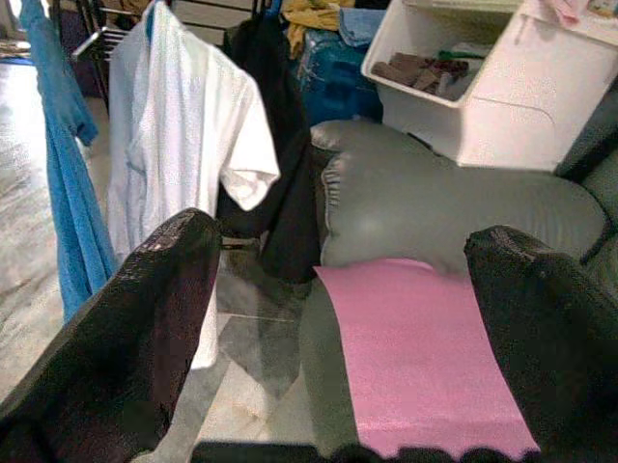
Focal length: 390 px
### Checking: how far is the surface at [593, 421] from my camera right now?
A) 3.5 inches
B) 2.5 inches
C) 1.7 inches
B

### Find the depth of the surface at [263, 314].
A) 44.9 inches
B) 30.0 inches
A

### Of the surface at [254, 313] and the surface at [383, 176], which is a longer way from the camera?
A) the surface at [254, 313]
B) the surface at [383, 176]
A

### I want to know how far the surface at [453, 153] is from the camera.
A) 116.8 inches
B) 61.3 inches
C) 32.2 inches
C

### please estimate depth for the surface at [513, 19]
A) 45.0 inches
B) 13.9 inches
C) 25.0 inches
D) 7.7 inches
C

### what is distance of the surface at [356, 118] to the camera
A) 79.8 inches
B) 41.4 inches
B

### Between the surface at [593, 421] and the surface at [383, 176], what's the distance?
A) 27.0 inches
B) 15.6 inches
A

